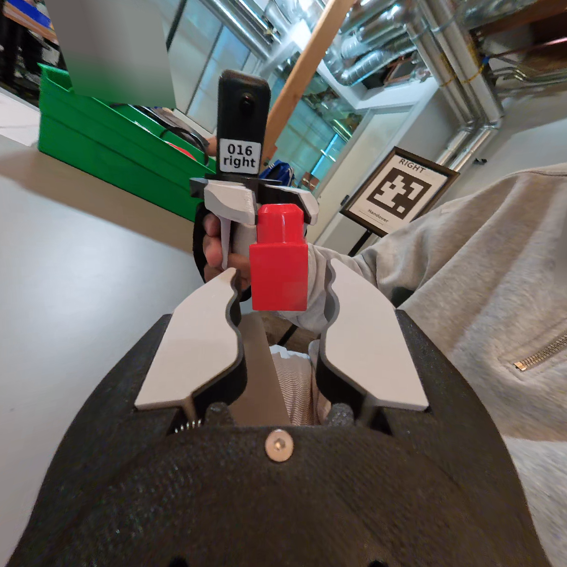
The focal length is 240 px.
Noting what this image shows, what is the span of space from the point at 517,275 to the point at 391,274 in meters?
0.15

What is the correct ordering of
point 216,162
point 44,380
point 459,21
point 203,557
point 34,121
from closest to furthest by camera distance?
point 203,557, point 44,380, point 216,162, point 34,121, point 459,21

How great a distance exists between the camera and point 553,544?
14.7 cm

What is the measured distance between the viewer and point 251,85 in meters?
0.20

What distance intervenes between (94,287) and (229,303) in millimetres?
171

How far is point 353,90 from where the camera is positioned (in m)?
3.74

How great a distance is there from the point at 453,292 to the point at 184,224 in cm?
41.2

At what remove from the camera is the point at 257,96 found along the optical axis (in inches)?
8.18

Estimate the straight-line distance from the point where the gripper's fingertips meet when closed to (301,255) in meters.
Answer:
0.03

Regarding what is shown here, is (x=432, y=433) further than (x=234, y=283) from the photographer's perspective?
No

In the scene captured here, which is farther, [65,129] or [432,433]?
[65,129]

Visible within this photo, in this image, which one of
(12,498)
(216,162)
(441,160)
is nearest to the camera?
(12,498)

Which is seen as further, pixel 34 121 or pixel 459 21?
pixel 459 21

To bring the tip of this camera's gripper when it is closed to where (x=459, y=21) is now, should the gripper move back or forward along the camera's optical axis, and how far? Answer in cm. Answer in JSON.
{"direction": "forward", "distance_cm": 168.4}

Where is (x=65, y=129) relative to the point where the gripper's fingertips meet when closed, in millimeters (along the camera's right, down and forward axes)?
(-295, -200, 179)

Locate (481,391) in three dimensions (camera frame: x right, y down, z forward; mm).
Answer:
(184, 100, 221)

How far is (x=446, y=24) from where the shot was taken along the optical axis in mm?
1829

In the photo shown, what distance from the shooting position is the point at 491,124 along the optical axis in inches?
94.83

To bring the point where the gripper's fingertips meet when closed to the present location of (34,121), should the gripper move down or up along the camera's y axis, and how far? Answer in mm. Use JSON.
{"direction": "up", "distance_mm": 261}

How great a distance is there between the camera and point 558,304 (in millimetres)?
208

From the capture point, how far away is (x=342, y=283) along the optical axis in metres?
0.11

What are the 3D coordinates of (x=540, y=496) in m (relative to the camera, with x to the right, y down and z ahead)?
(0.168, 0.139, 0.156)

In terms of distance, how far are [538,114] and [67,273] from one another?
11.901ft

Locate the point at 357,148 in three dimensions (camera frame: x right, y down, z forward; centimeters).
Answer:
(110.7, -201.3, 355.9)

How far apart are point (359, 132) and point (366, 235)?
139.75 inches

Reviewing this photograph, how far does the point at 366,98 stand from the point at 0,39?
439.6 centimetres

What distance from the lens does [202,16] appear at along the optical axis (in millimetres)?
4915
